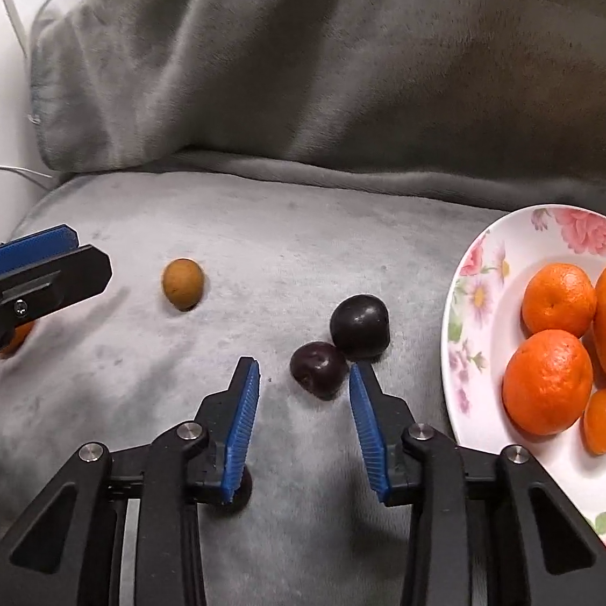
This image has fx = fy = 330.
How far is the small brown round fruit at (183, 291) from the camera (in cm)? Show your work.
Real span ≈ 2.8 cm
Opposite edges: (183, 258), (183, 311)
Span in the image = 311 − 258 = 53 px
Distance = focal length × real span ÷ span in the image = 330 × 2.8 ÷ 53 = 17.4 cm
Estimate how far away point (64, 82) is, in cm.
22.3
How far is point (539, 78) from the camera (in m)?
0.112
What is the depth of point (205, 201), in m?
0.233
